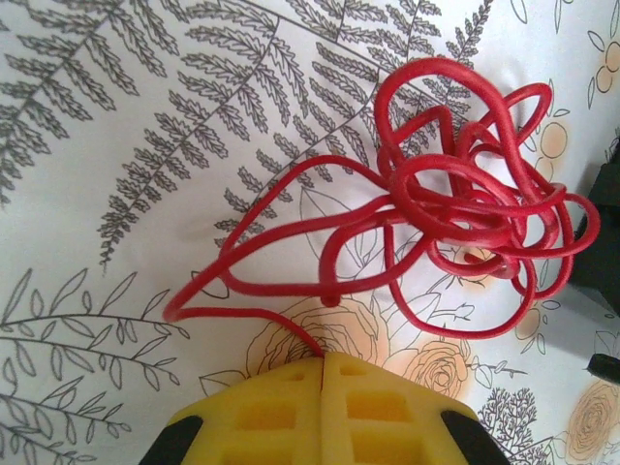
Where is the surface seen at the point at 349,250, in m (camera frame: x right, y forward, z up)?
(0.009, 0.091, -0.004)

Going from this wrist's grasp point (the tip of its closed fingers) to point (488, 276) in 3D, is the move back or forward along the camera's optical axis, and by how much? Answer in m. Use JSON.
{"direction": "forward", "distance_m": 0.021}

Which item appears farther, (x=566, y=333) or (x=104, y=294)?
(x=566, y=333)

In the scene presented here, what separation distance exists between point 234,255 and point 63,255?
0.098ft

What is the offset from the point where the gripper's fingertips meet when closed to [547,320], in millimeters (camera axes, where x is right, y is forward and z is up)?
(82, 40, 3)

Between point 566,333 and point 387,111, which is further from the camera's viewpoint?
point 566,333

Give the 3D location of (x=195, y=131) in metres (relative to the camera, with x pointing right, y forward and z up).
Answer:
(-0.022, 0.071, 0.019)

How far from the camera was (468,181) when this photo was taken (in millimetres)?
86

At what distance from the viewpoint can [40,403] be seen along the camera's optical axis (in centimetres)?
6.8

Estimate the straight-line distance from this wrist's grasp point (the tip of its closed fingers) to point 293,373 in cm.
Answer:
1.6

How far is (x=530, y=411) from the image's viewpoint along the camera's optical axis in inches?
5.50

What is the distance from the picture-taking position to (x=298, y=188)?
0.270ft

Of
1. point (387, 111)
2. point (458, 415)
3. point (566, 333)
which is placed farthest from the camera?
point (566, 333)

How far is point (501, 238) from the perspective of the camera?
2.67 inches

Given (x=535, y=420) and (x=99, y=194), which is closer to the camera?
(x=99, y=194)

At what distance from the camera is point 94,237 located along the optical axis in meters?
0.067

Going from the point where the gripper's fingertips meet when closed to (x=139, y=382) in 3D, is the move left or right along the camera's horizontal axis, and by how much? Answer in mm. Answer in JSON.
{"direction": "left", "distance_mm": 37}

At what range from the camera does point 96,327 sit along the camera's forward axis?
0.070 metres

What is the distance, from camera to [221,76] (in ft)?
0.233

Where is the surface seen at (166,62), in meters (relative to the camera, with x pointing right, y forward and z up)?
(-0.026, 0.067, 0.030)

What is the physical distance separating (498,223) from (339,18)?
0.175ft

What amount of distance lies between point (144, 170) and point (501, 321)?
113 millimetres

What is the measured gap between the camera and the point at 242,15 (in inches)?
2.78

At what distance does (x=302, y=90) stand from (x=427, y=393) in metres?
0.064

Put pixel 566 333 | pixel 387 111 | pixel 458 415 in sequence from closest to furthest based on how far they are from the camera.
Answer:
pixel 458 415, pixel 387 111, pixel 566 333

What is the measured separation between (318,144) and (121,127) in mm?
38

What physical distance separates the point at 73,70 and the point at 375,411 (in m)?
0.081
